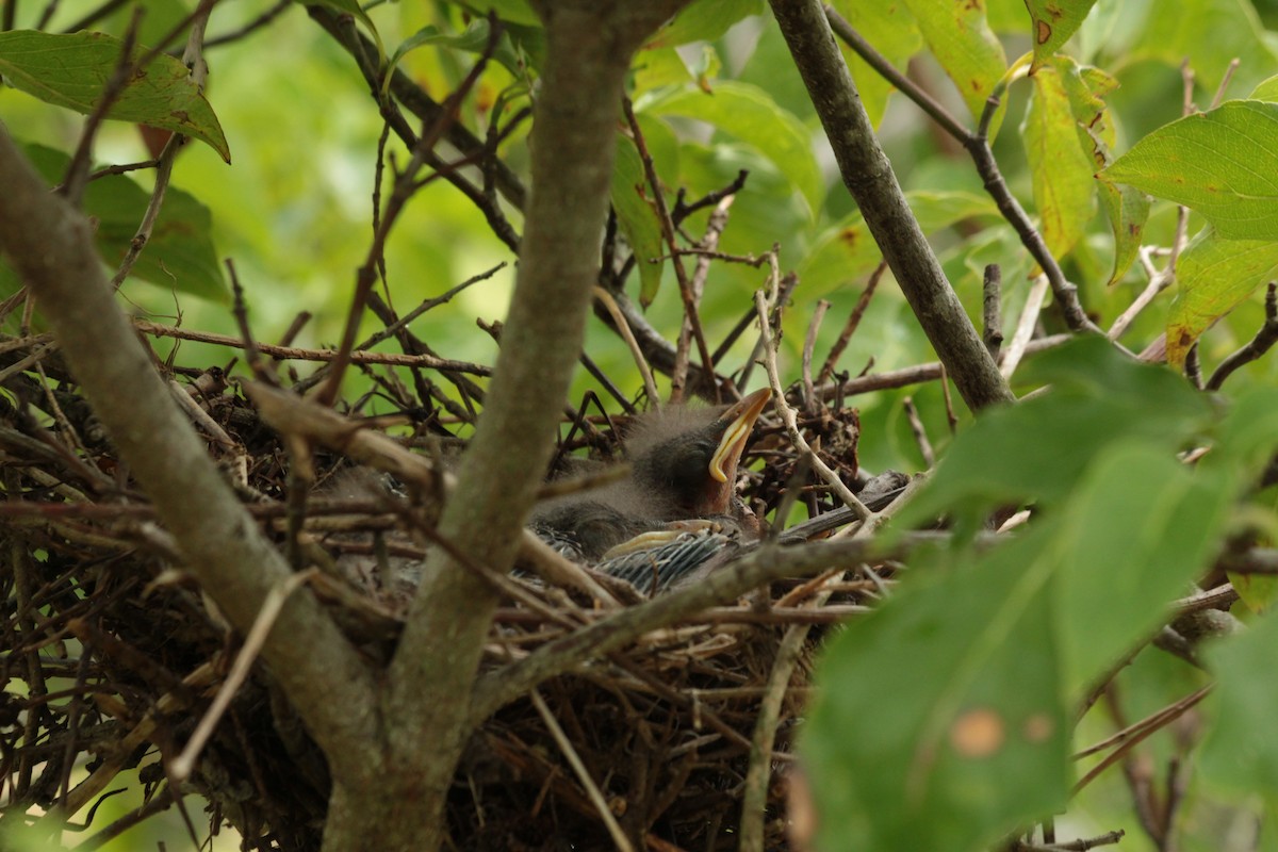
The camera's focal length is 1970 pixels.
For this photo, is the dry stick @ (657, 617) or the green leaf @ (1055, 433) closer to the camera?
the green leaf
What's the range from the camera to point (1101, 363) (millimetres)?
about 480 millimetres
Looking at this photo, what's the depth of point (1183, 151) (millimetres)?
about 698 millimetres
